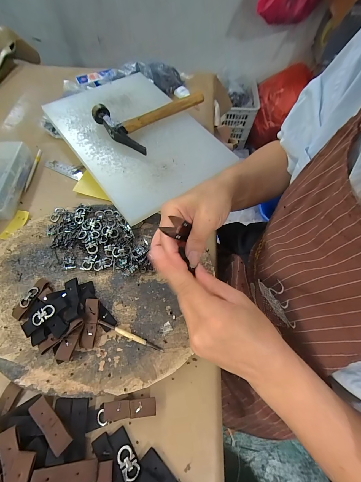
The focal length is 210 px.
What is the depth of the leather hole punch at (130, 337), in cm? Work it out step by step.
Endpoints: (98, 321), (163, 351)
True size ≈ 9.5 cm
Apparent size = √((163 - 98)² + (351 - 321)²) = 72 px
Depth = focal length · true size / apparent size = 210 · 9.5 / 72 = 27.7 cm
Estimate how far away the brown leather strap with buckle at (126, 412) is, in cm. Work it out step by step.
Endpoints: (96, 416), (156, 404)
True size ≈ 7.3 cm
Apparent size = √((156 - 96)² + (416 - 404)²) = 61 px
Depth = focal length · true size / apparent size = 210 · 7.3 / 61 = 25.1 cm
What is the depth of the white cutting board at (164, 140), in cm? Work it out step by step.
Endpoints: (65, 97), (155, 214)
True size ≈ 30.8 cm
Apparent size = √((155 - 65)² + (214 - 97)²) = 148 px
Depth = focal length · true size / apparent size = 210 · 30.8 / 148 = 43.7 cm
